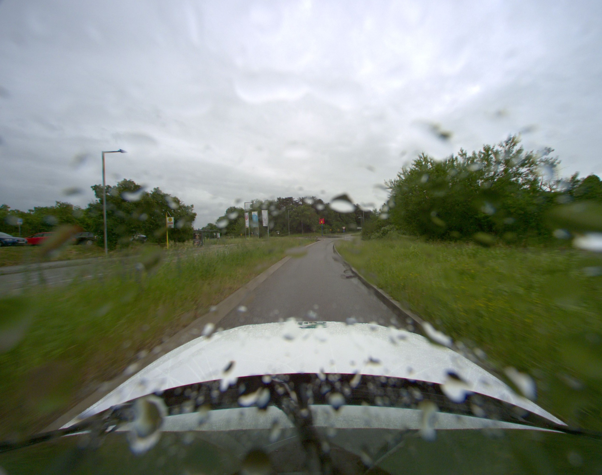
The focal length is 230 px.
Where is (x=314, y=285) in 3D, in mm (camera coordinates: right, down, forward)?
(284, 1520, 7065)

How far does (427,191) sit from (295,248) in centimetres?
1279

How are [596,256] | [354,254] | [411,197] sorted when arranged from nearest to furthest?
[596,256], [354,254], [411,197]

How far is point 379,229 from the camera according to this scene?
33465 mm

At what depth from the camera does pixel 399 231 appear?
25947 millimetres

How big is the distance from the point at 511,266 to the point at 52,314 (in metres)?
7.42

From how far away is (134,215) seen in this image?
66.9 feet

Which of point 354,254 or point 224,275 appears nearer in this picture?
point 224,275

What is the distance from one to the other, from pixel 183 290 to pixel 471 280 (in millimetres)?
5829

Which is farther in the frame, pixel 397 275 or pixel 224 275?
pixel 224 275

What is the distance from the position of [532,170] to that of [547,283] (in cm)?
1271

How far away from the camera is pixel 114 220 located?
63.5 feet

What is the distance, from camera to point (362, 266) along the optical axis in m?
9.22

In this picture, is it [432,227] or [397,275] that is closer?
[397,275]

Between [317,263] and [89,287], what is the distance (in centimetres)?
979

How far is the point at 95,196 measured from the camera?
20.1 metres

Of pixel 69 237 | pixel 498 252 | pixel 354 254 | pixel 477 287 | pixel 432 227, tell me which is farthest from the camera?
pixel 69 237

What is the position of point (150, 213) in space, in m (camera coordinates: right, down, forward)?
(-17.41, -2.48, 25.32)

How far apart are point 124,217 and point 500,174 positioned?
90.3 ft

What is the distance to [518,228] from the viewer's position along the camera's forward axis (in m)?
12.2

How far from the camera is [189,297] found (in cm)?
487

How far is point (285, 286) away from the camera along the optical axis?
22.9 feet

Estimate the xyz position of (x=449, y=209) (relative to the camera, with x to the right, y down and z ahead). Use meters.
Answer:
(8.96, -1.67, 14.00)
